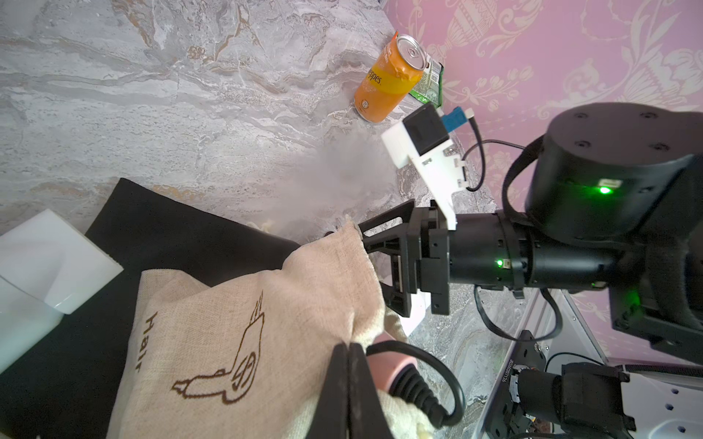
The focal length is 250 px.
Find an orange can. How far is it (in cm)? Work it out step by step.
Position in the image: (396, 72)
Endpoints: (373, 65), (406, 94)
Apparent span = sqrt((406 - 373)**2 + (94 - 65)**2) = 44 px
True span ~ 6.1 cm
Depth = focal length * true span / apparent span = 250 * 6.1 / 44 = 34.7 cm
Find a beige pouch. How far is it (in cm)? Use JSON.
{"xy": [196, 343], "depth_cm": 15.6}
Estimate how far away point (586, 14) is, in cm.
40.1
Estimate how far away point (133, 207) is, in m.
0.229
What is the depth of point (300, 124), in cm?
35.9
